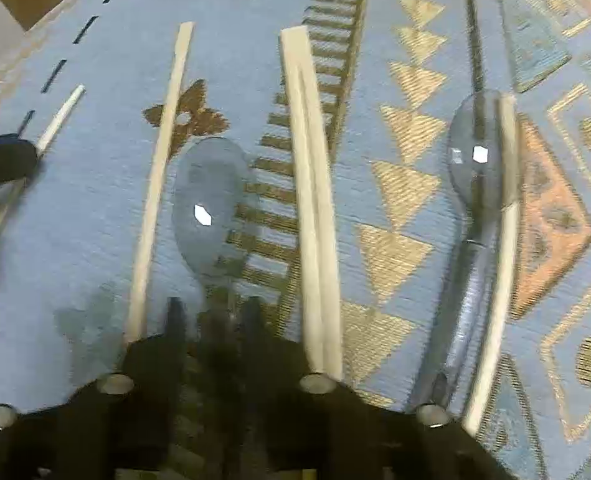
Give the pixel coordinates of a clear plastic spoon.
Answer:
(210, 202)

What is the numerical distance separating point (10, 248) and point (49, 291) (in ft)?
0.119

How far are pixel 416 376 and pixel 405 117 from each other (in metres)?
0.098

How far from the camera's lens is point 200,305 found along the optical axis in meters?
0.130

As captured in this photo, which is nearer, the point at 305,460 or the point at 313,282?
the point at 305,460

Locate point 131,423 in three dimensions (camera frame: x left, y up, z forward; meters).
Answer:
(0.031, -0.037, 0.065)

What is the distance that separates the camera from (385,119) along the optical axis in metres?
0.148

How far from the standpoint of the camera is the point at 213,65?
0.166 meters

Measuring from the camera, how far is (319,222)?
0.441 feet

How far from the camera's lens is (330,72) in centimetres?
15.8

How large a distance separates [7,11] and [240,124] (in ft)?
2.295

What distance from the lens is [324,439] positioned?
6.6cm

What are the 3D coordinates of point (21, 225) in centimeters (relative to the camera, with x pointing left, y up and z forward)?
(12.8, 0.6, 14.8)

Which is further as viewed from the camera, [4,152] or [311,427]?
[4,152]

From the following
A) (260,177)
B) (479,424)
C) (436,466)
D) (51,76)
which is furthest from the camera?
(51,76)

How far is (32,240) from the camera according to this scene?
14.5 centimetres

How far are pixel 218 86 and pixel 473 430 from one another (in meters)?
0.173

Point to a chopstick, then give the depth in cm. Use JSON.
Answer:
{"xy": [506, 220], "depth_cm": 13.0}

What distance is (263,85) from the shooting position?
15.9 cm
